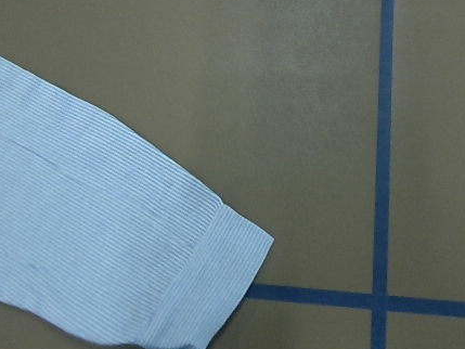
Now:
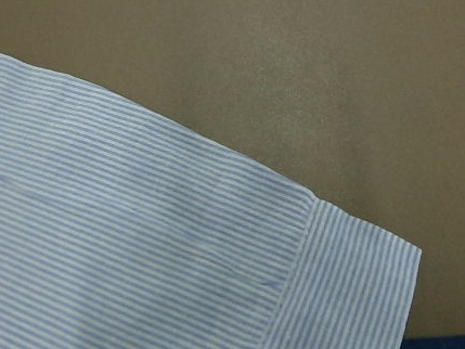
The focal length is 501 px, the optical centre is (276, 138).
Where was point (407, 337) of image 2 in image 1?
[255, 282]
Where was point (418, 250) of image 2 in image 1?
[272, 239]
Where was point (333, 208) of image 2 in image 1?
[230, 210]
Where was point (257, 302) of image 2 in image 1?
[181, 254]
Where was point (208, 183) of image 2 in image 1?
[166, 186]
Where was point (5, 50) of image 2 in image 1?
[60, 85]
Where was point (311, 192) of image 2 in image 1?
[220, 198]
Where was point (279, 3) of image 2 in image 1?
[226, 77]
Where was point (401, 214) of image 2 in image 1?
[267, 218]
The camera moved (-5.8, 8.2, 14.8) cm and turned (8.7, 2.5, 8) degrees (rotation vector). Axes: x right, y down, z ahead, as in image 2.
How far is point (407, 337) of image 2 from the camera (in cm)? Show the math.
Match in image 1: (255, 282)
Lens distortion: small
Corrected for the turn = (255, 282) rotated by (-8.7, -2.5, -8) degrees = (258, 372)
Parallax in x = 258 - 407 = -149 px
Pixels from centre = 258 - 276 = -18 px
Depth = (focal length * move right - pixels from centre * move ahead) / parallax = (501 * (-5.8) - (-18) * 14.8) / (-149) = (-2905.8 - (-266.4)) / (-149) = -2639.4 / (-149) = 17.7 cm
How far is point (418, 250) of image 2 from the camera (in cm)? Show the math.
Match in image 1: (272, 239)
Lens distortion: small
Corrected for the turn = (272, 239) rotated by (-8.7, -2.5, -8) degrees = (270, 322)
Parallax in x = 270 - 418 = -148 px
Pixels from centre = 270 - 276 = -6 px
Depth = (focal length * move right - pixels from centre * move ahead) / parallax = (501 * (-5.8) - (-6) * 14.8) / (-148) = (-2905.8 - (-88.8)) / (-148) = -2817 / (-148) = 19.0 cm
